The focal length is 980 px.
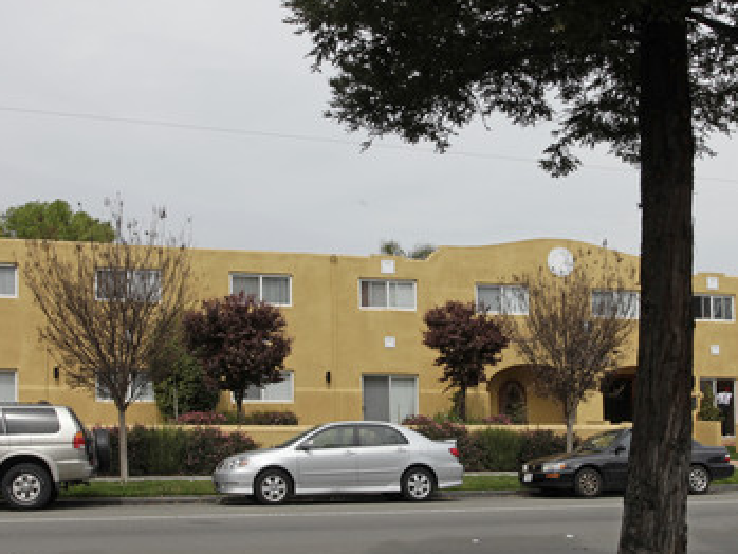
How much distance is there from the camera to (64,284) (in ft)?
61.5

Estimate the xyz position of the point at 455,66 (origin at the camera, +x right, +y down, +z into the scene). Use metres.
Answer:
(0.57, -1.37, 6.41)

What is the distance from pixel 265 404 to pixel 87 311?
10.2m

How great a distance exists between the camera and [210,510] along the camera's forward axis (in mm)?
15500

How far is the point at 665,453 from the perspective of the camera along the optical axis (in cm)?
529

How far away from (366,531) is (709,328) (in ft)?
77.9

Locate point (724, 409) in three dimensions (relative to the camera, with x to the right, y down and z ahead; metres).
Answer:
(12.08, 4.49, 32.80)

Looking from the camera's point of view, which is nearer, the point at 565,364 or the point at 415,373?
the point at 565,364

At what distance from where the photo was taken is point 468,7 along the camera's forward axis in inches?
229

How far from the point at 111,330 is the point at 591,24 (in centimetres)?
1527

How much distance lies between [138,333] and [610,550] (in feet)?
35.8

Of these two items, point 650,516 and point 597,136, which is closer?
point 650,516

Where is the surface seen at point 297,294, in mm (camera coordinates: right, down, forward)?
(-2132, 543, 29341)

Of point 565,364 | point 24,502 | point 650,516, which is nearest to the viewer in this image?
point 650,516

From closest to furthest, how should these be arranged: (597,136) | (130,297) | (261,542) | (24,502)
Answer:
(597,136) → (261,542) → (24,502) → (130,297)

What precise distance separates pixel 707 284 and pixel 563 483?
17.5 m

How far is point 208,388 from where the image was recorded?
2611cm

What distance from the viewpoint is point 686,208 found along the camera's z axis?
5494mm

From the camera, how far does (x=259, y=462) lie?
16407 millimetres

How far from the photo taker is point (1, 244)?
89.4 feet

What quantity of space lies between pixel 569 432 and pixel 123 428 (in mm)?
10000

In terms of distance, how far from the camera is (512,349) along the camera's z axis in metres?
30.0

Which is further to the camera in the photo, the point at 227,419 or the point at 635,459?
the point at 227,419
